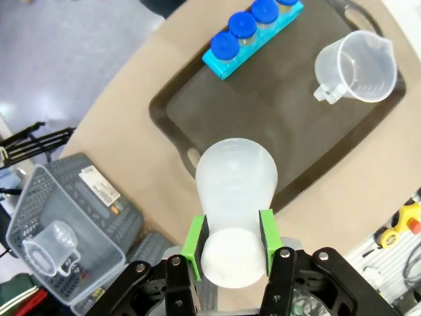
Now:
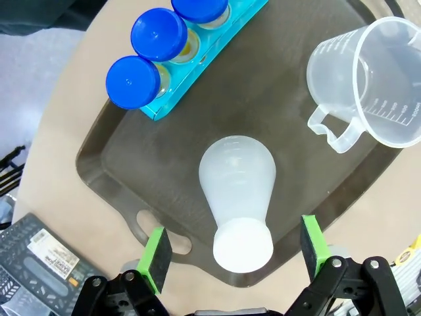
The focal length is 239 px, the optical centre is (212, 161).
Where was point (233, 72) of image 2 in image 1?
[269, 59]
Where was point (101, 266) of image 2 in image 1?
[138, 203]
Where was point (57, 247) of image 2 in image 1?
[103, 181]
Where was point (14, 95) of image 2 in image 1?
[42, 73]
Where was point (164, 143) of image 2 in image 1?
[217, 99]
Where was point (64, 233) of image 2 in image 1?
[111, 171]
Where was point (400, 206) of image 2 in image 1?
[382, 174]
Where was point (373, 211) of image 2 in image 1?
[360, 174]
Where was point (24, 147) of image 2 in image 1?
[44, 123]
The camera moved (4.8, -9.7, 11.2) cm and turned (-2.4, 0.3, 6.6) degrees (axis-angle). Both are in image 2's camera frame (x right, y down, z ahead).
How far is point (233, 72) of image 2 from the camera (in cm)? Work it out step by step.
Match in image 1: (269, 59)
Lens distortion: too large to triangulate
Estimated depth ≈ 23.5 cm
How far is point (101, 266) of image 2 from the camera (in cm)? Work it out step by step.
Match in image 1: (138, 203)
Lens distortion: too large to triangulate
Estimated depth ≈ 35.4 cm
